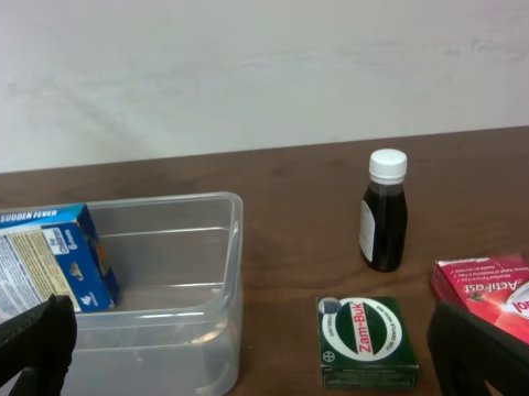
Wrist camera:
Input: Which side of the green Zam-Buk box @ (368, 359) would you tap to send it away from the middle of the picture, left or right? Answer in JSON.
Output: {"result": "left"}
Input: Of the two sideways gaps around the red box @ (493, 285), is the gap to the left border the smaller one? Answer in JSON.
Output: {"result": "no"}
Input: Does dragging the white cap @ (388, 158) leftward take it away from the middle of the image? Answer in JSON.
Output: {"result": "no"}
